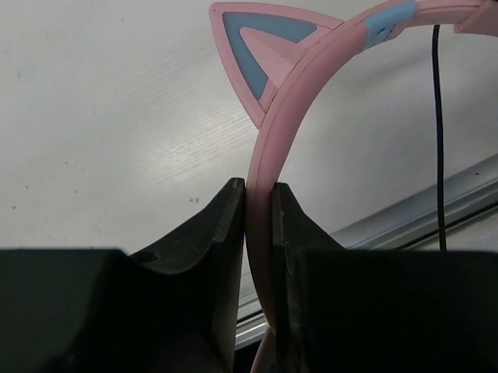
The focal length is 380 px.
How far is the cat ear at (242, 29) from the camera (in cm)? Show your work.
Real size ≈ 4.2 cm
Endpoints: (212, 5), (292, 68)
Size in pixels = √((292 − 212)² + (68 − 5)²) = 102 px
Distance from the camera = focal length × real size ÷ size in pixels = 380 × 4.2 ÷ 102 = 15.6 cm
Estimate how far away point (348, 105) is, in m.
0.33
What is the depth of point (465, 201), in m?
0.32
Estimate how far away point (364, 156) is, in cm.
32.9
